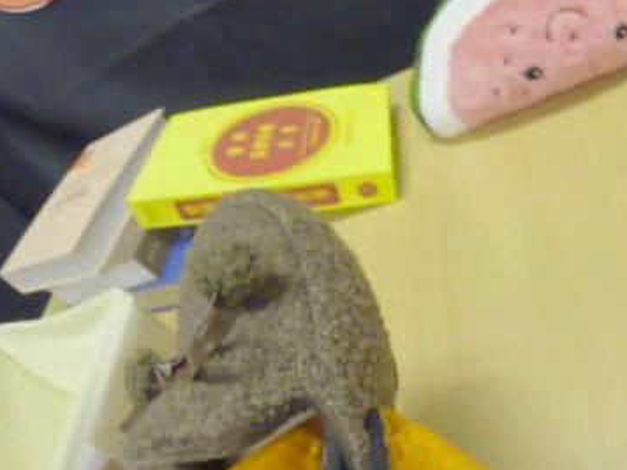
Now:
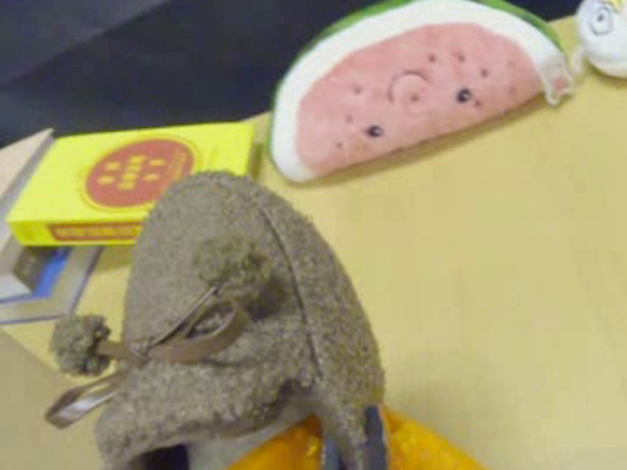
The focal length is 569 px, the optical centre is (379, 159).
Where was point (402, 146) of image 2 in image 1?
[561, 90]
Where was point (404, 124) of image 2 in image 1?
[563, 64]
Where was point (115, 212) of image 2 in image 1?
[254, 180]
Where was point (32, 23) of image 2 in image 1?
[129, 5]
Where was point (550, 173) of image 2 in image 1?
out of view
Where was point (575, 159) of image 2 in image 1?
out of view
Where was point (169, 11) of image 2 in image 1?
out of view
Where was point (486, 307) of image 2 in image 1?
out of view
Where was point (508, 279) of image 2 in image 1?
out of view
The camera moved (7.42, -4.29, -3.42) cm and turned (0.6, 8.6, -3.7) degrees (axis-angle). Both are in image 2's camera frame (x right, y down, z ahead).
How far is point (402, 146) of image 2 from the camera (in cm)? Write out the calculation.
Same point in image 1: (561, 90)
Lens distortion: too large to triangulate
Depth by eye ~ 56.3 cm
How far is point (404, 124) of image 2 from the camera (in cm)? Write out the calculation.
Same point in image 1: (563, 64)
Lens distortion: too large to triangulate
Depth by eye ~ 54.0 cm
